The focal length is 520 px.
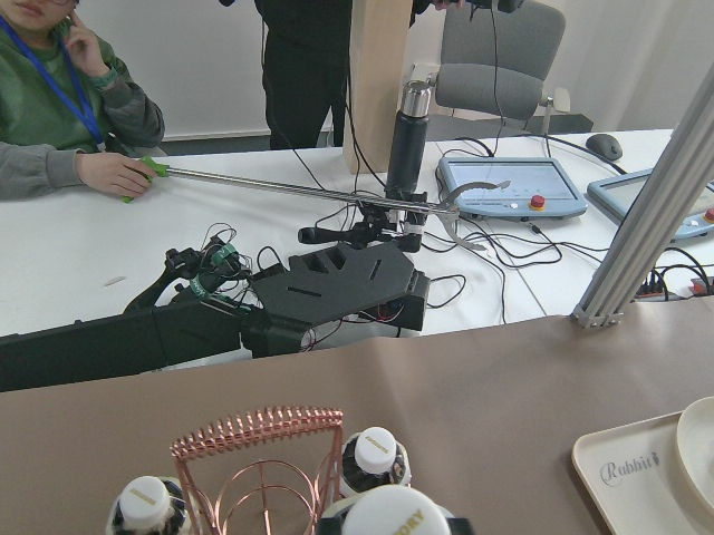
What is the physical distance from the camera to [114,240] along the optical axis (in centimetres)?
98.7

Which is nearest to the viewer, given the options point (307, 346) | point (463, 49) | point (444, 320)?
point (307, 346)

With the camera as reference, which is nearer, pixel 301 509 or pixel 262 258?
pixel 301 509

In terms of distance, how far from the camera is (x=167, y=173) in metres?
1.10

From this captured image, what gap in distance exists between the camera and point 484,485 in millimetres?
591

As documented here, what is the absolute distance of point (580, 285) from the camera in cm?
99.6

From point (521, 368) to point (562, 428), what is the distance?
0.311 ft

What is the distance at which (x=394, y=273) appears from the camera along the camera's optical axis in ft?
2.61

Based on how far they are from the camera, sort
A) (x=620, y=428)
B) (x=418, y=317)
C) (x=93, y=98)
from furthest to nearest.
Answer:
(x=93, y=98) → (x=418, y=317) → (x=620, y=428)

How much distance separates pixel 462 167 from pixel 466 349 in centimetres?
60.8

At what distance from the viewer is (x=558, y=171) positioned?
122.9 cm

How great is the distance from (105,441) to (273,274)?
13.40 inches

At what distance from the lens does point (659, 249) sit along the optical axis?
68.8 centimetres

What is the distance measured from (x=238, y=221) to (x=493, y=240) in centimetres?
52.6

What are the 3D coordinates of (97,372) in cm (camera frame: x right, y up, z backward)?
(-35.3, -13.9, -70.5)

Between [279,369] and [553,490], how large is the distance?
0.36 meters

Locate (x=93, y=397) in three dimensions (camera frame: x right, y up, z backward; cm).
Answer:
(-32.2, -15.5, -63.0)

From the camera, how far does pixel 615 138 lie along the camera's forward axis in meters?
1.37

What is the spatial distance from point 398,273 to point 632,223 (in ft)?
1.06

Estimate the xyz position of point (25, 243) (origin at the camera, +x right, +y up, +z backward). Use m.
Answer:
(-0.618, 0.050, -0.962)

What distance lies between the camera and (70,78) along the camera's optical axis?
49.54 inches

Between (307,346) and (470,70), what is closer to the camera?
(307,346)

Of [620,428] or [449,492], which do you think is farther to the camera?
[620,428]
